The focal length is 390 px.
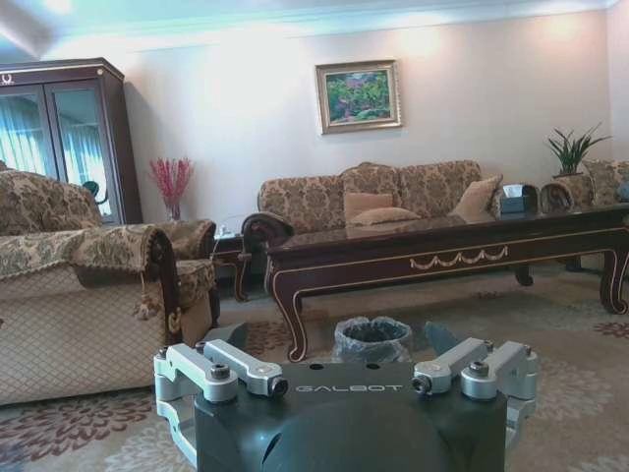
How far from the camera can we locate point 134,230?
135.8cm

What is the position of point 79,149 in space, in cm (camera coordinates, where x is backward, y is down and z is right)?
(-330.4, -79.1, -203.9)

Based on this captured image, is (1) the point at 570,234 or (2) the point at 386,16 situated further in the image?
(2) the point at 386,16

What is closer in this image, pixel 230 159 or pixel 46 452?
pixel 46 452

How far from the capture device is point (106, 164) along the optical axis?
327.2 cm

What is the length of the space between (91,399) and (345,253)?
1.19m

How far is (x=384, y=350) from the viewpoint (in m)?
1.09

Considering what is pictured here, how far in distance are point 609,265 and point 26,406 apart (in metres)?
2.63

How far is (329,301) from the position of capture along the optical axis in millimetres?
2745

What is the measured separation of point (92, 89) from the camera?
321.9 cm

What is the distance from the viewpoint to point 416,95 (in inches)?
151.41

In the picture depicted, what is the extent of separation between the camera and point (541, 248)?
177.2cm

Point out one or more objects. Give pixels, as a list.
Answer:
- bin (372, 339)

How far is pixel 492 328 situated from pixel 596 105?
349.1cm

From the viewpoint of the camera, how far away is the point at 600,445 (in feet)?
3.12

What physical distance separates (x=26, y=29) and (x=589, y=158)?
216.38 inches

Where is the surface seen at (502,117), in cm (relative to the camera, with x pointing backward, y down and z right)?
(-391.7, -126.6, 189.7)

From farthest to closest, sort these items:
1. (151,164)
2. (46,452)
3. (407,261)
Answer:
1. (151,164)
2. (407,261)
3. (46,452)
